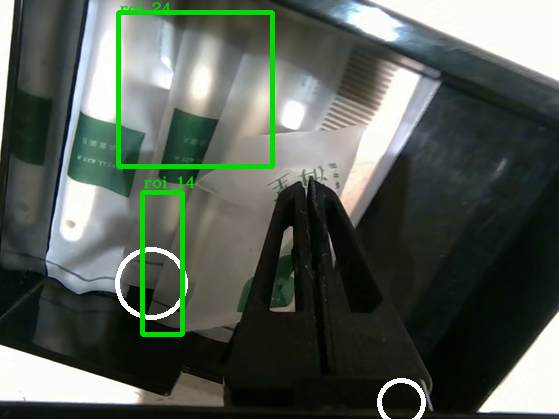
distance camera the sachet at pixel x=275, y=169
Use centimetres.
14.6 centimetres

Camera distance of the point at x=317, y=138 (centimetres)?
14.6 centimetres

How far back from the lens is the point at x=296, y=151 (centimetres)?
14.6 centimetres

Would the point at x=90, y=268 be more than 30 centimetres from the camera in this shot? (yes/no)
no

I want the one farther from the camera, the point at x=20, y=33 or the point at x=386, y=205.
the point at x=386, y=205

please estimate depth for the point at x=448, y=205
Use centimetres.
16.5 centimetres

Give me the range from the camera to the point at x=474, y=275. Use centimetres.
17.6 centimetres

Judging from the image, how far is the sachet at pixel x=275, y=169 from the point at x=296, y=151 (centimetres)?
1.0 centimetres

